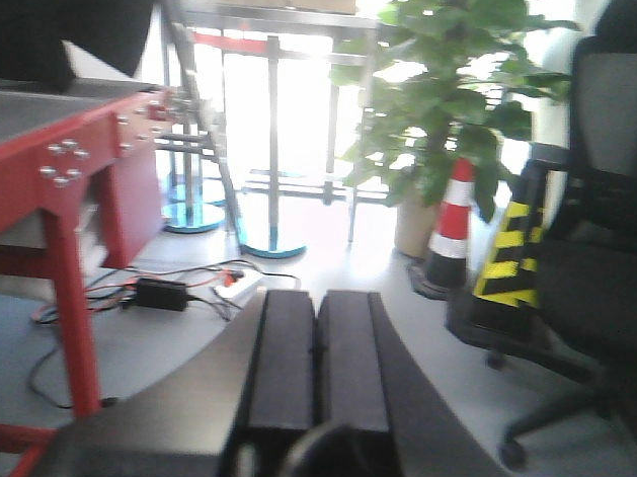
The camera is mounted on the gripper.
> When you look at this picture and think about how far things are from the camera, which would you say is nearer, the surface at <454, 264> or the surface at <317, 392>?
the surface at <317, 392>
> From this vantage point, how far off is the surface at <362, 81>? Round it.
about 6 ft
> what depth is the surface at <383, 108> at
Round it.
about 6 ft
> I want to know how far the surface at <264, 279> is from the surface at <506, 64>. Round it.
about 4 ft
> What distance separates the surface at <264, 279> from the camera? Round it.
about 6 ft
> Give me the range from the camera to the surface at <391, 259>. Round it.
about 7 ft
